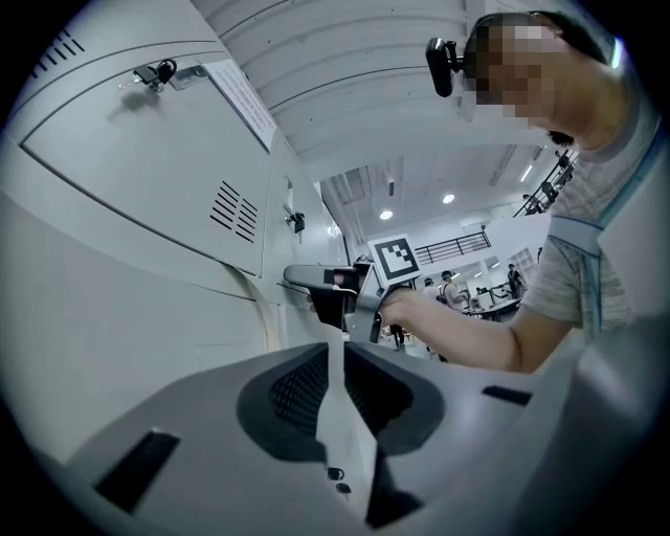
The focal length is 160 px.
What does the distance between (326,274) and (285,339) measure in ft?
0.350

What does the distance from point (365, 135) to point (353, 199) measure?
12.265 ft

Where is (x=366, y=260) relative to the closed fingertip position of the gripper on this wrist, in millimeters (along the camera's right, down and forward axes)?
(33, -65, 100)

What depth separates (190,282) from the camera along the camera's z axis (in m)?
0.101

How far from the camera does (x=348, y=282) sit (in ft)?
0.705

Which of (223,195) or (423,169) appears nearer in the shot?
(223,195)

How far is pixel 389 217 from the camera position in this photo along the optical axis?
558.7cm

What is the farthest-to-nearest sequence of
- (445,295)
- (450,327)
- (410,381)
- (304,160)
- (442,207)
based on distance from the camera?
1. (442,207)
2. (445,295)
3. (304,160)
4. (450,327)
5. (410,381)

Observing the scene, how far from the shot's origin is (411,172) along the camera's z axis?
3.892 metres

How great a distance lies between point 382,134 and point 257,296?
1.641 m

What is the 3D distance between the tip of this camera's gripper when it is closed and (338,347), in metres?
0.337

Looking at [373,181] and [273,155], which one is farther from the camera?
[373,181]

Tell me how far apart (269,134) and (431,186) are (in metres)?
5.716

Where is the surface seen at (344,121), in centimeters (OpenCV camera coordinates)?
(7.6, -128.8, 109.5)

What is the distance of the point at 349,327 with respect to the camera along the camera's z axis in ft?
0.679

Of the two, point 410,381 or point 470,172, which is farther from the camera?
point 470,172

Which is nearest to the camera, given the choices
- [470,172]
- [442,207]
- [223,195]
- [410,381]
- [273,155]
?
[410,381]

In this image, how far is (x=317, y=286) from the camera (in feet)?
0.691

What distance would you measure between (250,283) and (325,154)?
1477 millimetres

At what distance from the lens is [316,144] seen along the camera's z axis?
4.209 ft

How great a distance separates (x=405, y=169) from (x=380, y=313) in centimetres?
495.0

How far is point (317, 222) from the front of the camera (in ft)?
1.673

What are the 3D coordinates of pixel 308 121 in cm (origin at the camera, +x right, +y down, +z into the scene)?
(-24.1, -126.9, 106.9)

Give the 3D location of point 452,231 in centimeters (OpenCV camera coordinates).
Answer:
(461.4, -145.3, 537.9)

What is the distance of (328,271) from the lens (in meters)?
0.211

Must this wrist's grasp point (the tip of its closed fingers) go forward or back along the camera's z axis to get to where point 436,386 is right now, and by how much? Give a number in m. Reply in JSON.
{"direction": "back", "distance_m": 0.060}

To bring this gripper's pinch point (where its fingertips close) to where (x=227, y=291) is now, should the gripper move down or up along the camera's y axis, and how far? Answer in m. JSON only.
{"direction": "up", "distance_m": 0.031}
